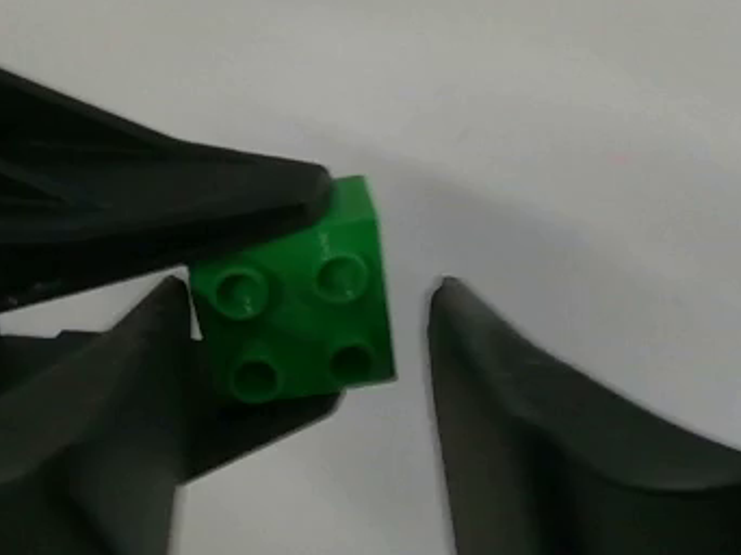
Give the distance from the end effector fingertips to the green square plastic brick at (291, 308).

It measures 1.0 cm.

